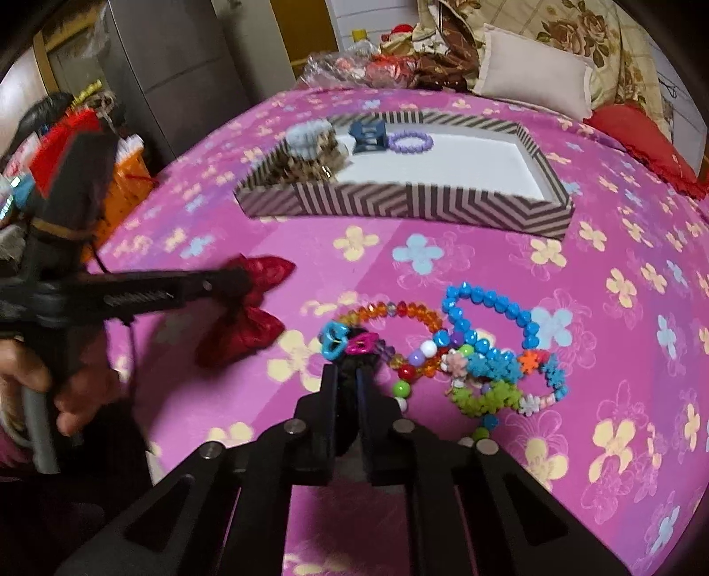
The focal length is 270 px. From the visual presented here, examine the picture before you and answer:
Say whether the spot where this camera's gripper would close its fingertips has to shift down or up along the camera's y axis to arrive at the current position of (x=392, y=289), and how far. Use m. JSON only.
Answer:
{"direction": "up", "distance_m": 0.046}

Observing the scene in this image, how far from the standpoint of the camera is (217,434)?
14.9 centimetres

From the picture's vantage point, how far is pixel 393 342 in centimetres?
16.3

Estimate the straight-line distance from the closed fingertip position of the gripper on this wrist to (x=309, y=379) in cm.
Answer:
4.0

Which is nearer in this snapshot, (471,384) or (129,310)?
(129,310)

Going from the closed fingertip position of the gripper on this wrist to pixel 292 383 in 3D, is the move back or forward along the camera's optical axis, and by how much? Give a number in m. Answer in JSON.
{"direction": "forward", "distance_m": 0.033}

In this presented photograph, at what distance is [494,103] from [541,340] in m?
0.584

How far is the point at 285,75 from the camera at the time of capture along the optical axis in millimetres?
1176

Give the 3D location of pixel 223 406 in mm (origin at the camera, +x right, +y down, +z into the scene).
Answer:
(-79, 69, 160)

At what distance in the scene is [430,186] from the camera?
0.189 metres

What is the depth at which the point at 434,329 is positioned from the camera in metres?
0.158

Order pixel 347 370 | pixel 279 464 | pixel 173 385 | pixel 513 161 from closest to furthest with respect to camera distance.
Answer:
pixel 279 464 → pixel 347 370 → pixel 173 385 → pixel 513 161

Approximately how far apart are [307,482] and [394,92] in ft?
2.682

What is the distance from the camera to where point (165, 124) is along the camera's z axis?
2.825 ft

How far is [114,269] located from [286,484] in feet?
1.510

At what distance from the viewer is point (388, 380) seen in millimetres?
149

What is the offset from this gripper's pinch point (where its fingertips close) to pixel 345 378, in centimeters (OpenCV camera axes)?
(0.1, -0.2, -0.7)

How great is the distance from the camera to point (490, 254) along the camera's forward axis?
0.614 ft

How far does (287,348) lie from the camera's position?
0.581 feet

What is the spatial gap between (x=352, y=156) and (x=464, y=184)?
15.6cm

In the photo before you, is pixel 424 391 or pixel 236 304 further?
pixel 236 304

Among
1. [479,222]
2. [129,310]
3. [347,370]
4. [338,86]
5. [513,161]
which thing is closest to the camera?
[129,310]

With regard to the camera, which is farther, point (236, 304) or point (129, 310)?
point (236, 304)

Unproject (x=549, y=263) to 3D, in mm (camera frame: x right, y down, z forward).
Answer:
(166, -32, 169)

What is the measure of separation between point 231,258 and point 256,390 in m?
0.128

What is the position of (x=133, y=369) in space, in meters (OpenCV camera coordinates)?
(-0.198, 0.063, 0.196)

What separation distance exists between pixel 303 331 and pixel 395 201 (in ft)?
0.425
